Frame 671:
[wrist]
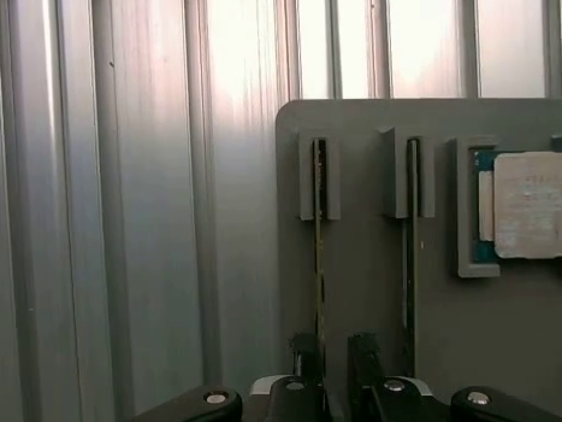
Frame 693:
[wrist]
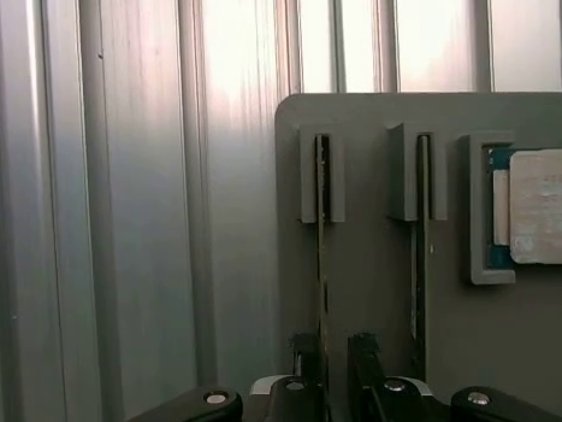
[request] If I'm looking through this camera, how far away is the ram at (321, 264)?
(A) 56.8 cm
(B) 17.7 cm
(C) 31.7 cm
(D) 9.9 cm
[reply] B
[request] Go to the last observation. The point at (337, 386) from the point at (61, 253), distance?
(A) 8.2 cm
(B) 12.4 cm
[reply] B
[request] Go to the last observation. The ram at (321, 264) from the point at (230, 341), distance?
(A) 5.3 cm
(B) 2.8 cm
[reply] A
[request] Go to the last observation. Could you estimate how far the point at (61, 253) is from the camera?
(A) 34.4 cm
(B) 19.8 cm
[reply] B
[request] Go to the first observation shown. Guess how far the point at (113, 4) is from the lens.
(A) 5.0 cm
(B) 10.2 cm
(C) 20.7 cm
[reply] C
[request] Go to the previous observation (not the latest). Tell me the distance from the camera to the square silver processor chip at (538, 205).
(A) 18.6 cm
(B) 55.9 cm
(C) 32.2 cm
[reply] A
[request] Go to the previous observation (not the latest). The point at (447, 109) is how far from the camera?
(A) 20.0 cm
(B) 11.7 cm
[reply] A
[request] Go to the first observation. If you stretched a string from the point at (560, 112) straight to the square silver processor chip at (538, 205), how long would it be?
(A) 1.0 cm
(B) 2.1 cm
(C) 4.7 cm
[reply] C
